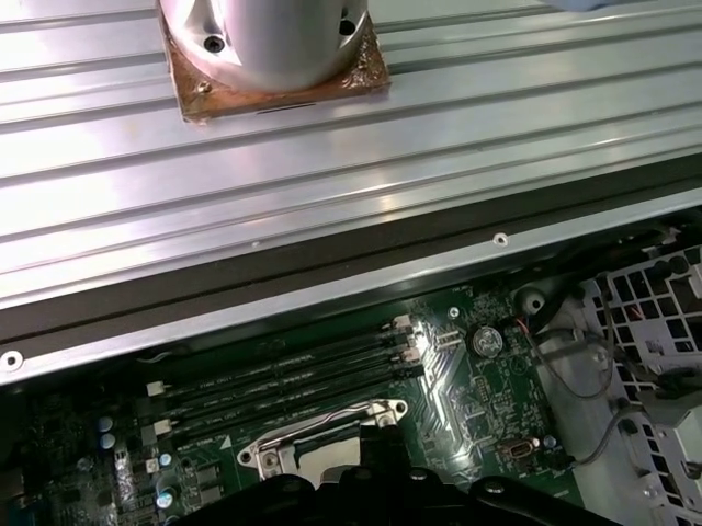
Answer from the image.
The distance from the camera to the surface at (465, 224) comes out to 13.3 cm.
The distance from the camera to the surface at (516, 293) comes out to 31.2 cm.
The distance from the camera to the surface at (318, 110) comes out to 33.3 cm.
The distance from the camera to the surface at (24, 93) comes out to 30.2 cm.
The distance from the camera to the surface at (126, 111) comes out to 31.0 cm.
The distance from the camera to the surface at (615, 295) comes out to 28.5 cm.
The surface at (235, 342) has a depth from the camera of 25.8 cm.
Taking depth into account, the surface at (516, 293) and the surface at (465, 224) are 20.0 cm apart.
